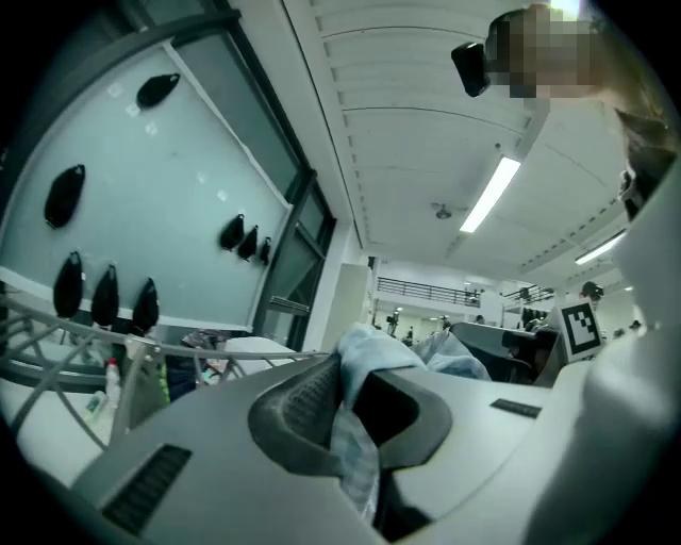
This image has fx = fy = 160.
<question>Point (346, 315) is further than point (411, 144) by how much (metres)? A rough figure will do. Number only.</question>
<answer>0.7</answer>
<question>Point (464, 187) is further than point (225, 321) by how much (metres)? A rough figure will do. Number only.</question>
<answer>0.6</answer>
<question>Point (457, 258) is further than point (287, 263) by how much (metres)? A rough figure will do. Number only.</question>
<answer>1.4</answer>
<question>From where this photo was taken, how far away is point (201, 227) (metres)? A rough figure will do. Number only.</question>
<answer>0.8</answer>
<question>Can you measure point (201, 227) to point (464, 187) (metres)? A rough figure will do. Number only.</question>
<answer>2.6</answer>
